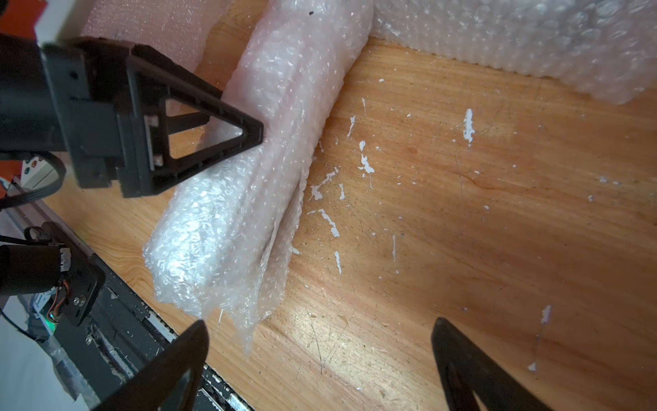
the bubble wrap at (582, 41) L-R distance from jaws:
5.7 inches to the right
lens-to-bubble wrap at (582, 41) distance:
5.0 inches
up-down alignment to the bubble wrap at (582, 41), tool frame:
4.1 inches up
